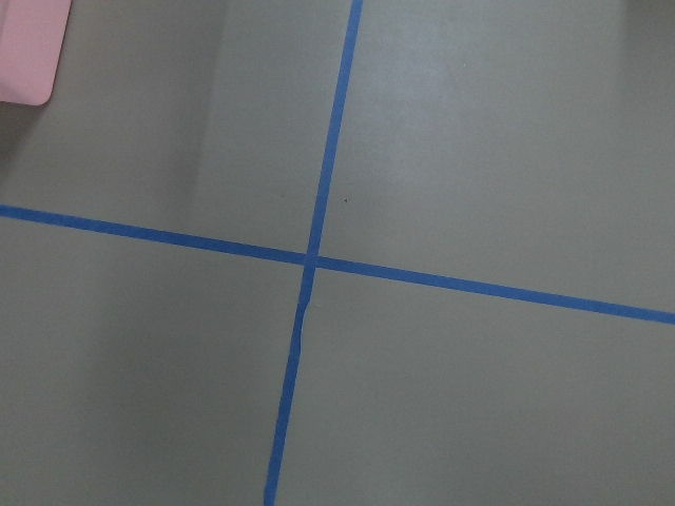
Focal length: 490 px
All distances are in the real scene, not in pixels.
Operator: Based on this photo, what's the distance between the spot at pixel (19,157) and the spot at pixel (235,363)?
Robot: 252 millimetres
Operator: how far away is the spot at pixel (113,230) from the camera in this shot
Robot: 408 millimetres
Operator: Roughly how far is the spot at pixel (657,193) from the spot at pixel (113,230) in the actual scene?
Robot: 482 millimetres
Operator: The spot at pixel (349,311) — depth?
Robot: 413 millimetres
Operator: Range to the spot at pixel (235,363)?
Robot: 401 millimetres
Operator: Checking: how far is the spot at pixel (349,311) from the spot at pixel (220,56)?
Robot: 252 millimetres
Operator: What's the camera depth reading for the spot at pixel (220,56)?
Robot: 433 millimetres
Operator: Along the viewing direction, how far away is the spot at pixel (77,33)?
Robot: 427 millimetres
